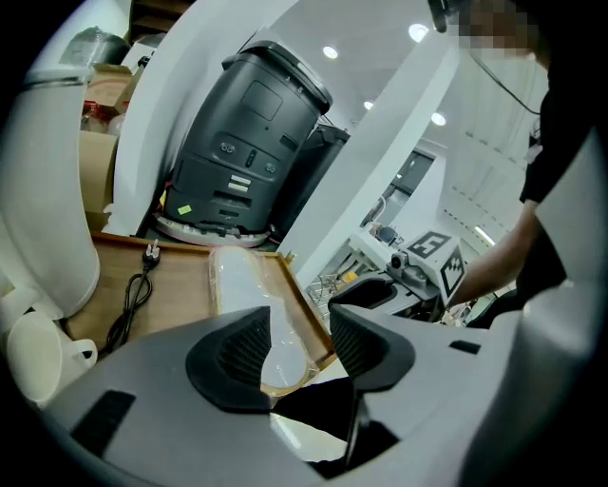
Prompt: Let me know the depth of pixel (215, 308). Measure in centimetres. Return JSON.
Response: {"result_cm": 20.3}

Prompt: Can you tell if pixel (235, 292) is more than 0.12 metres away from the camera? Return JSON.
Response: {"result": true}

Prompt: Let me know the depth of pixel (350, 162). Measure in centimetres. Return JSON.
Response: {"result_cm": 63.1}

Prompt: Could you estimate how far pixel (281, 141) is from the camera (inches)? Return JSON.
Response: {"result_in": 24.1}

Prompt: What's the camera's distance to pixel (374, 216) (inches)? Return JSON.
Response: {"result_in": 45.1}

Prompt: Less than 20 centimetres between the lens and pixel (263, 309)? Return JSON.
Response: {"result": true}

